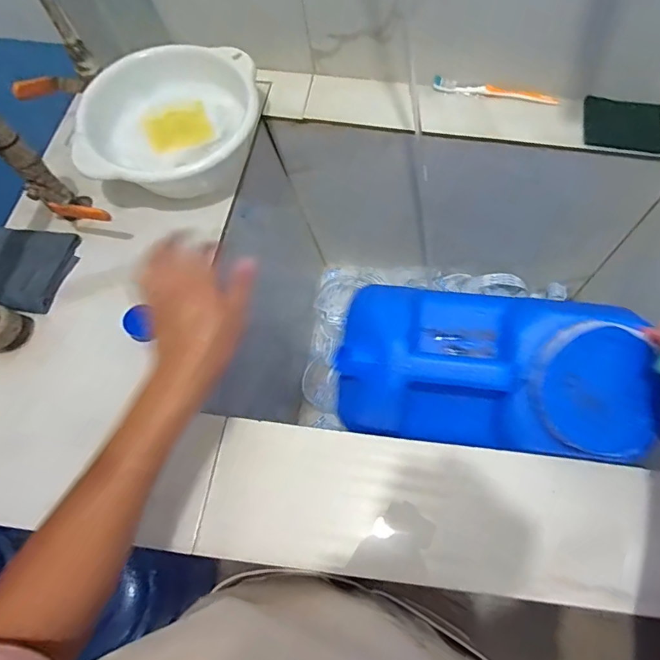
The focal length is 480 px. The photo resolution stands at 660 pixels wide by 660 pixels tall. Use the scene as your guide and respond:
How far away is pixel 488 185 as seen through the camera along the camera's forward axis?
691mm

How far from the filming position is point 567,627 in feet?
3.739

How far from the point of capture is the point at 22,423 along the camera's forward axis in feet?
1.985

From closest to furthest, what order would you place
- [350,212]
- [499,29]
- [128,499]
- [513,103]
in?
[128,499]
[499,29]
[513,103]
[350,212]

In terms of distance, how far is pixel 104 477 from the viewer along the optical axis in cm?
39.1

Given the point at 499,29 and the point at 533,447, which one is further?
the point at 499,29

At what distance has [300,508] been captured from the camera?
476 mm

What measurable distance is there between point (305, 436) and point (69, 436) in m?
0.311

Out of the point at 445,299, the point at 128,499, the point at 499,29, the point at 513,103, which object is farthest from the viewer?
the point at 513,103

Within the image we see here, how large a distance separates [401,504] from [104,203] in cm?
52.6

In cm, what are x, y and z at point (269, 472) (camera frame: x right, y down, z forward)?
(-5.5, 14.2, 49.3)

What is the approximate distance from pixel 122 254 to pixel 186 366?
27.6 cm

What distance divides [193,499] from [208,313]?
196mm

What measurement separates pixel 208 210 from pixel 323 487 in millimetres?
362

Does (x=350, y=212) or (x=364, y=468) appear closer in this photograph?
(x=364, y=468)

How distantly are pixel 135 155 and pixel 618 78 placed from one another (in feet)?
2.047

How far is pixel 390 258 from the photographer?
3.111 feet

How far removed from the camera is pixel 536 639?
3.806 feet

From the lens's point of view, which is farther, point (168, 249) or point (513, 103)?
point (513, 103)

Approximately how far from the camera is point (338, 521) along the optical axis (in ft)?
1.531

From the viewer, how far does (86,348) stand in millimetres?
620

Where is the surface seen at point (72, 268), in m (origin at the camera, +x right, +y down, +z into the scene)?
(-0.295, -0.073, 0.609)

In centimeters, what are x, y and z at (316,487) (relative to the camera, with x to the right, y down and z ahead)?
(-0.8, 15.5, 48.1)
